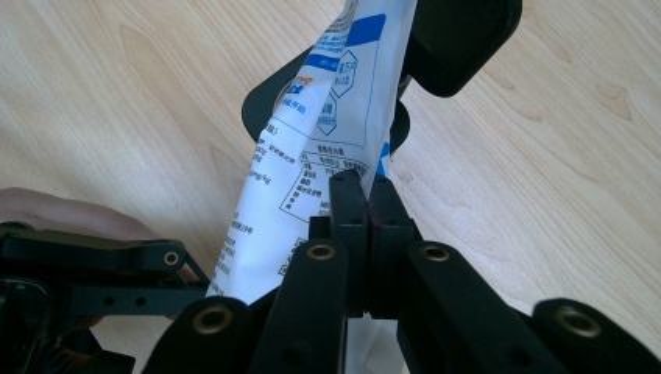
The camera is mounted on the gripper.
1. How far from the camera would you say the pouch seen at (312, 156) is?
130 mm
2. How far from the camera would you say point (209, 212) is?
248 mm
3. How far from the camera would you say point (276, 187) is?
135 mm
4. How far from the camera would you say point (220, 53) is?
270 mm
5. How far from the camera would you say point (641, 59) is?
287 mm
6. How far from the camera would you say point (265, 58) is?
271 mm
